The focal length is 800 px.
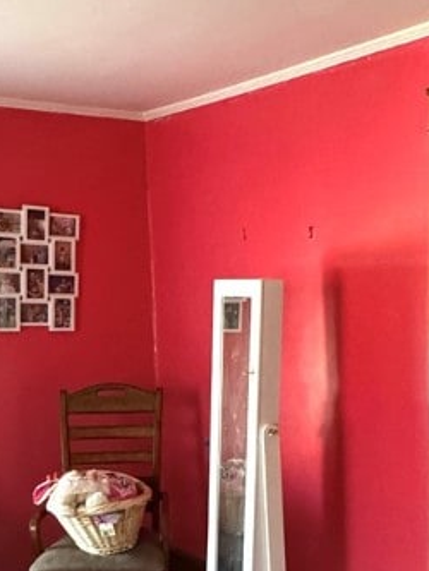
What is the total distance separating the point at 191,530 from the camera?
12.8ft

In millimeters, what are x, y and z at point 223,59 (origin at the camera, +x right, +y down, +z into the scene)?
(40, -806, 3017)

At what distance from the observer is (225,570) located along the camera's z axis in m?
2.97

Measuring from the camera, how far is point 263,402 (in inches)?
107

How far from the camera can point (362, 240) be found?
2.88m

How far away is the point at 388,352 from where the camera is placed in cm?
278

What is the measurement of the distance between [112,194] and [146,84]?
2.32 feet

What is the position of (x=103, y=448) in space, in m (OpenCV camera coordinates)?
(-0.52, 0.77, 3.76)

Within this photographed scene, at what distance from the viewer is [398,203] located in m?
2.74

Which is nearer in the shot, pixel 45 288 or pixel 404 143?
pixel 404 143

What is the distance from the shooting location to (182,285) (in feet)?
12.7

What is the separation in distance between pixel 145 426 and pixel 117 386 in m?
0.22

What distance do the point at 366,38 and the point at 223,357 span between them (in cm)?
121

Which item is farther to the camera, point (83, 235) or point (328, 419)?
point (83, 235)

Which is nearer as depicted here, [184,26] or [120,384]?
[184,26]

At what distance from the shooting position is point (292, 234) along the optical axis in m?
3.19

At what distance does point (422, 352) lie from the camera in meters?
2.65

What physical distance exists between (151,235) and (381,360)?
1.64 m

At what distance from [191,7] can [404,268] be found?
3.48ft

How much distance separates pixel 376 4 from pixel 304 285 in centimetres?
109

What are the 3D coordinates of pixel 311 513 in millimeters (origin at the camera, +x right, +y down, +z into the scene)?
(390, 920, 3129)
